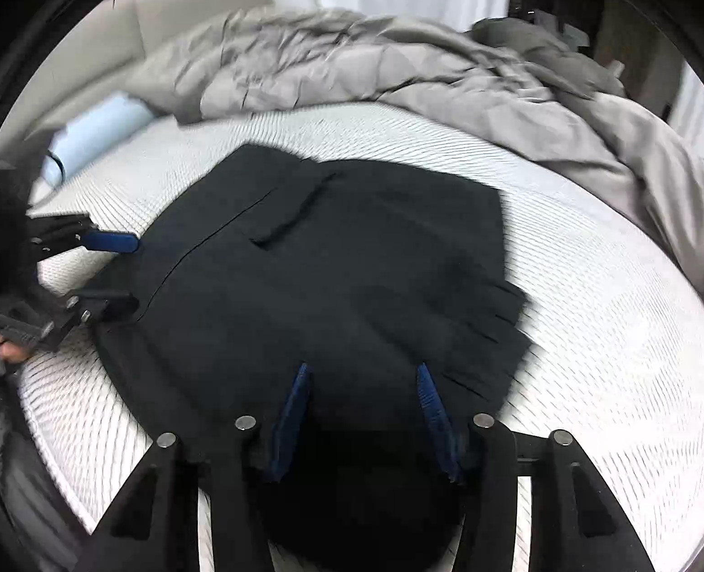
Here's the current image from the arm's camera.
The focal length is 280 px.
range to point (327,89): 45.6 centimeters
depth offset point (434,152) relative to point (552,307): 15.3 centimeters
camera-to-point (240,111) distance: 45.3 centimeters
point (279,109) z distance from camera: 45.9 centimeters
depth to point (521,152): 34.7 centimeters
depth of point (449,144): 34.7 centimeters
